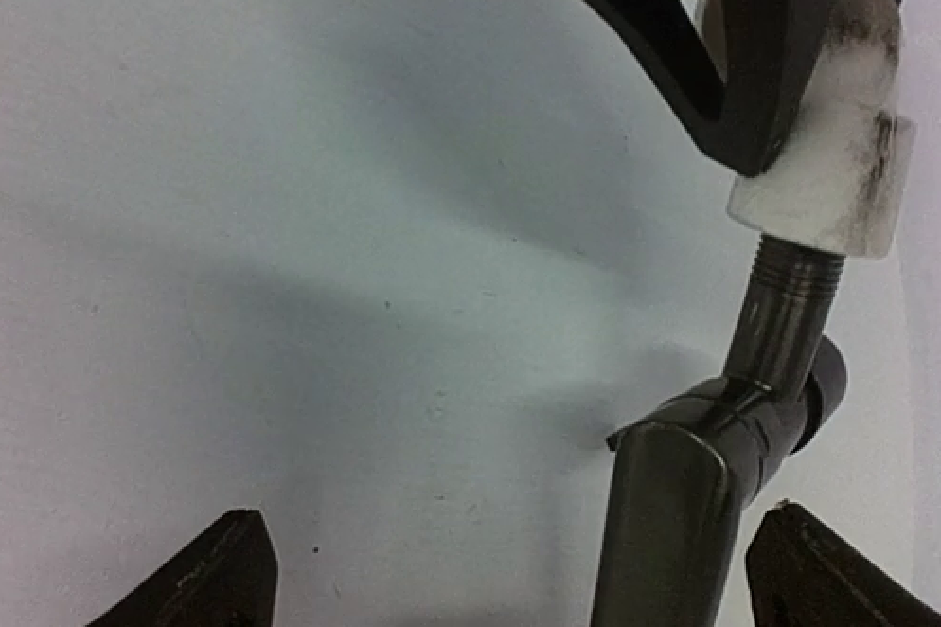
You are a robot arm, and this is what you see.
Question: Tell me if the tool tip is pointed at the fitting at (832, 169) with no more than 0.051 m of miss.
Answer: no

Question: Tell me if the tool tip is pointed at the faucet rod at (673, 544) with no more than 0.01 m of miss.
Answer: no

Question: The faucet rod at (673, 544) — how far ahead of the fingertips along the approach axis, in meters? Reply in plain English.
Answer: Looks like 0.009 m.

Question: How far in front of the tool tip does the fitting at (832, 169) sit along the gripper's axis, ignoring sideways offset, in meters? Reply in plain English.
Answer: 0.042 m in the pointing direction.

